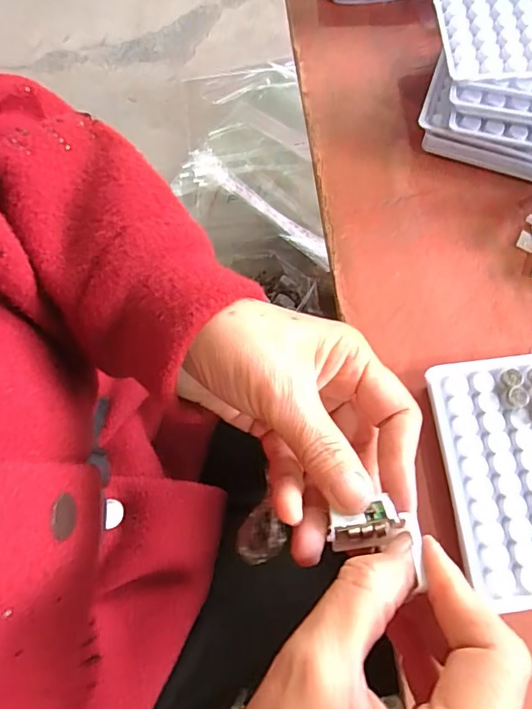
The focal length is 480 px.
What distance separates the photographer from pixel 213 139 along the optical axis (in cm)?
82.0

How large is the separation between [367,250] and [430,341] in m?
0.075

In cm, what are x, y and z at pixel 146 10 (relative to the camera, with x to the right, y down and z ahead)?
(-28.3, -82.2, 112.0)

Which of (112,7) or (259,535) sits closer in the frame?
(259,535)

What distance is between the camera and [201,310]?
0.197 meters

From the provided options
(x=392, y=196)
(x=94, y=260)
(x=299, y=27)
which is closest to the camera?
(x=94, y=260)

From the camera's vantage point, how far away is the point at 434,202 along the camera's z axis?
12.86 inches

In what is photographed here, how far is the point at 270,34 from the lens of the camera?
3.335 ft

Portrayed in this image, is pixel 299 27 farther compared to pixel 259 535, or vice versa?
pixel 299 27

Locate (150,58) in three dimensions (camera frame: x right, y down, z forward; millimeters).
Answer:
(-256, -662, 1053)

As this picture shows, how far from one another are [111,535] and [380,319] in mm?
235

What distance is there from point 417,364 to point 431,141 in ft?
0.532

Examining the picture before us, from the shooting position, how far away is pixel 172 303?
0.663 feet

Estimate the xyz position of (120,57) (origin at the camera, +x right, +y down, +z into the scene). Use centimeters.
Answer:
(-32.4, -66.8, 106.3)

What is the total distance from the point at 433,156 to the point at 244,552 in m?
0.290

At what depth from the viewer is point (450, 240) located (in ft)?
1.049

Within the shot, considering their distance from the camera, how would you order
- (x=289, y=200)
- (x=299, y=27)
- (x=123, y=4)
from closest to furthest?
(x=299, y=27)
(x=289, y=200)
(x=123, y=4)

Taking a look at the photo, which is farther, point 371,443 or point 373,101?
point 373,101

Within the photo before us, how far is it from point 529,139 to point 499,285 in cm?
10.2

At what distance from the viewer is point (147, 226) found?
0.211 meters

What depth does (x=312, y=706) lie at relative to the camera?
145 mm

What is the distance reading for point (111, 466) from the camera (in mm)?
359

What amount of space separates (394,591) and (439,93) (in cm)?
32.0
